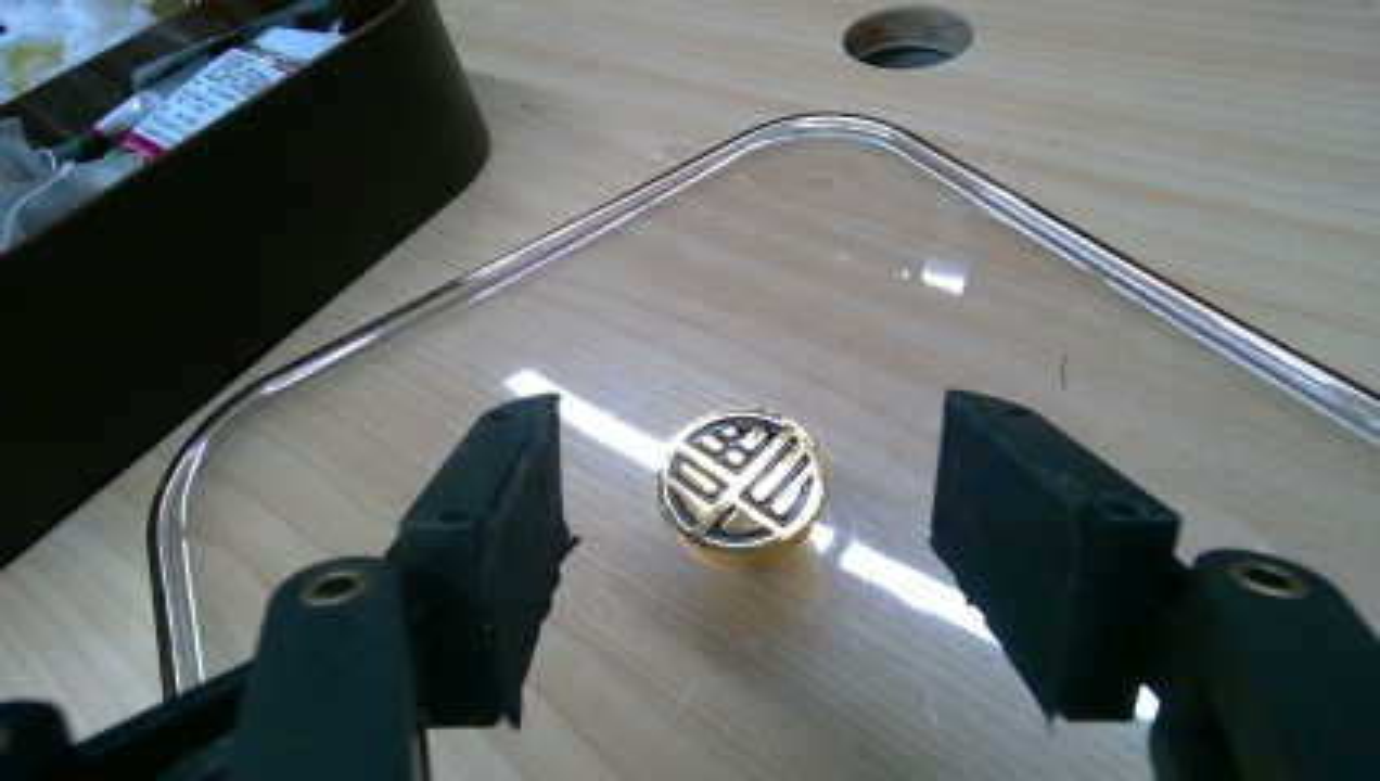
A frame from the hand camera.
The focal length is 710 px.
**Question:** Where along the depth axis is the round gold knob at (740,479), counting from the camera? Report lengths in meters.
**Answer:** About 0.137 m.

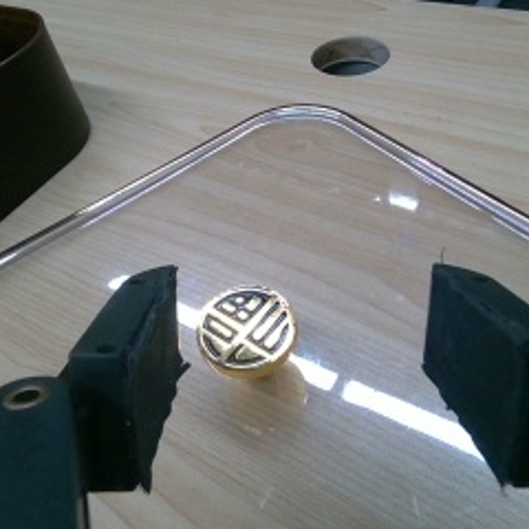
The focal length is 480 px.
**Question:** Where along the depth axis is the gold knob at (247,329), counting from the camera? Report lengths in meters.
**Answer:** About 0.155 m.

